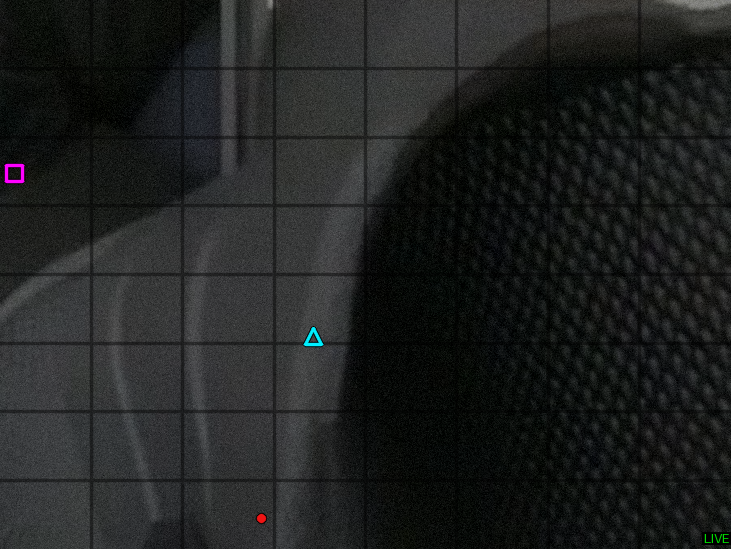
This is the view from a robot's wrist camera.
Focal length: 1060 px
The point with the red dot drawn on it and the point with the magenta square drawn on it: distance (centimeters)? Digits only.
64.3
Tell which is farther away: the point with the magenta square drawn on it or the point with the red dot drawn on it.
point with the magenta square drawn on it
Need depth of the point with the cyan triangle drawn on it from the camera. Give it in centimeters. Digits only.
8.2
